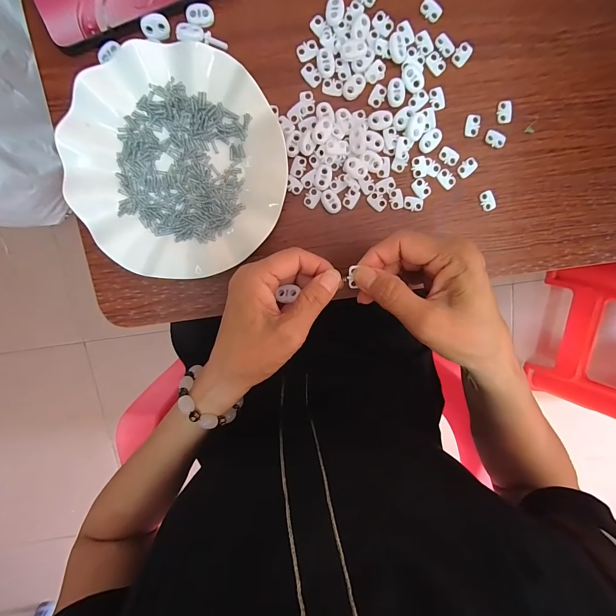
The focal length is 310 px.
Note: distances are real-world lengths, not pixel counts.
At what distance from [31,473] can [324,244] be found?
74.82 inches

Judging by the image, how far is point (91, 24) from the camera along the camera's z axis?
0.252 meters

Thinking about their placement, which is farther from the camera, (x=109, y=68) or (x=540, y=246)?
(x=540, y=246)

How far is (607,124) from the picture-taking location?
11.66 inches

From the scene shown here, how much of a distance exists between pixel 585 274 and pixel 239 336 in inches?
36.19

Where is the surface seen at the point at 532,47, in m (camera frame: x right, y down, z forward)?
(0.207, -0.240, 0.282)

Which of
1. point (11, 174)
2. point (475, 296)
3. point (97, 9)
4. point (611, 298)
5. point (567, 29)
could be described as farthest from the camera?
point (611, 298)

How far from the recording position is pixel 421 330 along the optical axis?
0.657 ft

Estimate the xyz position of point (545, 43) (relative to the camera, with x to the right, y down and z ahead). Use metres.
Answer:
(0.218, -0.243, 0.281)

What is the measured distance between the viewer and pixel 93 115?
0.259 m

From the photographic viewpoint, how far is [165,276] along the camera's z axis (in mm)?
273

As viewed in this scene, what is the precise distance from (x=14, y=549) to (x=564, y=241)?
7.061 ft

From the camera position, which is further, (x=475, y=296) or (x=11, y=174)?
(x=11, y=174)

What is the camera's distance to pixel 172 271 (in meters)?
0.274

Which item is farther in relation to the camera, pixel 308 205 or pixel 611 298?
pixel 611 298

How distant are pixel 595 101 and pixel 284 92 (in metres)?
0.294

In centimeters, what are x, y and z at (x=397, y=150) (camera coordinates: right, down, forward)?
(8.3, -14.7, 28.5)

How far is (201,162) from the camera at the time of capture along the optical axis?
27.8cm

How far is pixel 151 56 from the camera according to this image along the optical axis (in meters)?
0.252

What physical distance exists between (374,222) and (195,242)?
17.2 cm

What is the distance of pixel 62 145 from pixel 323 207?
225 millimetres

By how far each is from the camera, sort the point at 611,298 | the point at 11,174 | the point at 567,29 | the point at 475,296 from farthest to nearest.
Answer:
1. the point at 611,298
2. the point at 11,174
3. the point at 567,29
4. the point at 475,296

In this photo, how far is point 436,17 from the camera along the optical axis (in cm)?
26.9
